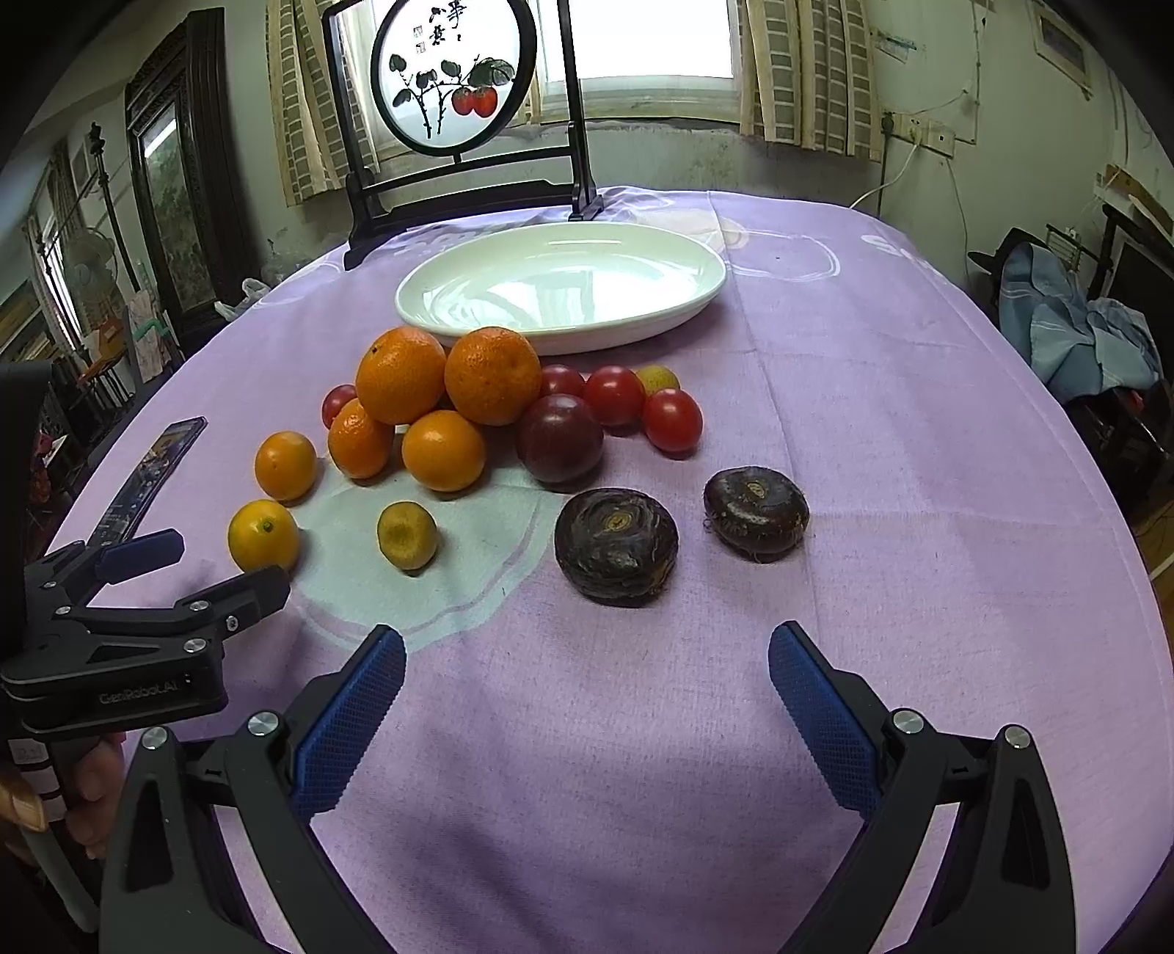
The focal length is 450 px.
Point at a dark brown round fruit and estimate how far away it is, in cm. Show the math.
Position in the image: (560, 435)
Opposite edges: (521, 462), (594, 415)
Span in the image = √((594 − 521)² + (462 − 415)²) = 87 px
Actual span ≈ 3.6 cm
Distance from the camera = focal length × actual span ÷ span in the image = 450 × 3.6 ÷ 87 = 18.6 cm
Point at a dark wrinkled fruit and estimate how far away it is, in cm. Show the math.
Position in the image: (613, 538)
Opposite edges: (554, 541), (676, 552)
Span in the image = √((676 − 554)² + (552 − 541)²) = 122 px
Actual span ≈ 4.3 cm
Distance from the camera = focal length × actual span ÷ span in the image = 450 × 4.3 ÷ 122 = 15.9 cm
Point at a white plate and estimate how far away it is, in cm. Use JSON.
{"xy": [577, 286], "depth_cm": 34.3}
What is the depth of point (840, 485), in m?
0.183
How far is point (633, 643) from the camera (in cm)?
14.8
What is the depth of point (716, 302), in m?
0.309
